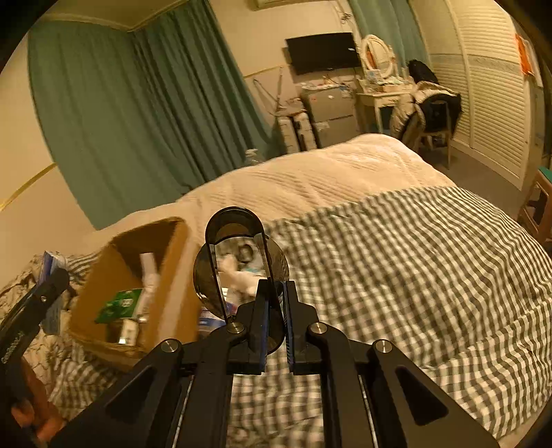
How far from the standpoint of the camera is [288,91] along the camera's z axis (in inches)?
73.79

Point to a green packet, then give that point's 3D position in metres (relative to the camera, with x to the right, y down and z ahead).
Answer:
(119, 305), at (-0.309, 0.147, 0.318)

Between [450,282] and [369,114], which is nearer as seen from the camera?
[450,282]

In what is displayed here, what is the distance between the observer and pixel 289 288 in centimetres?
10.5

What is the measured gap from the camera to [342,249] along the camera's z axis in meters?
0.374

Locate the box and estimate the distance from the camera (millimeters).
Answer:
[128, 262], 440 millimeters

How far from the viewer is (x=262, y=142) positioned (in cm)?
218.8

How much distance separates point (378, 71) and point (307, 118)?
1066 mm

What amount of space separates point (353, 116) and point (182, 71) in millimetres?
1881

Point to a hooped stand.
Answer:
(238, 262)

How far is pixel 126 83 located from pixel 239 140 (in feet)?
4.642

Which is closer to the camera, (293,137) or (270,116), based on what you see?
(293,137)

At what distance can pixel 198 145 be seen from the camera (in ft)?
7.278

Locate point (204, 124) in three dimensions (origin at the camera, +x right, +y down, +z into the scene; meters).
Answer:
(-0.796, -1.188, 2.066)

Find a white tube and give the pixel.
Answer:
[149, 279]

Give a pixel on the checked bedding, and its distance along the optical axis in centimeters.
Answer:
(431, 276), 25.8 centimeters

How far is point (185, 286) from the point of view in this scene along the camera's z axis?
1.068 ft

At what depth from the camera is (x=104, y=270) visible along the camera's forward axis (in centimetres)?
35.9

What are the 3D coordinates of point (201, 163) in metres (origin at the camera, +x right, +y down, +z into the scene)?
(-0.885, -0.803, 2.332)

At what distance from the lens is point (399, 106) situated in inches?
48.75

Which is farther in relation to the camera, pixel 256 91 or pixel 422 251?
pixel 256 91

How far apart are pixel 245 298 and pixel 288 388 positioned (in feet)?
0.539
